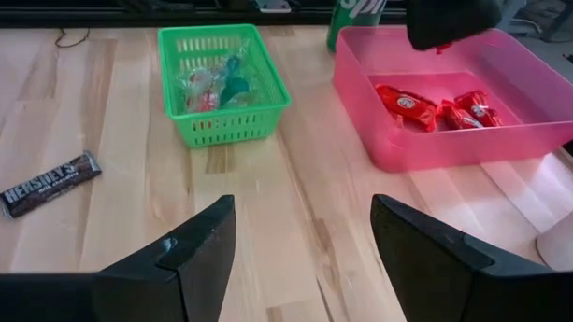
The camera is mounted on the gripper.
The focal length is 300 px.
How far back from the lens is the point at 328,228? Report lengths in mm.
Answer: 271 millimetres
Give the 3D distance separating the point at 276,18 and the point at 222,205. Report lengths in mm.
Answer: 455 millimetres
Now find how far the point at 346,238 is from the point at 197,266. Report lengths in mm.
Answer: 218 millimetres
Can you tell if the point at 150,139 is more than 600 millimetres away from the camera? Yes or no?
Answer: No
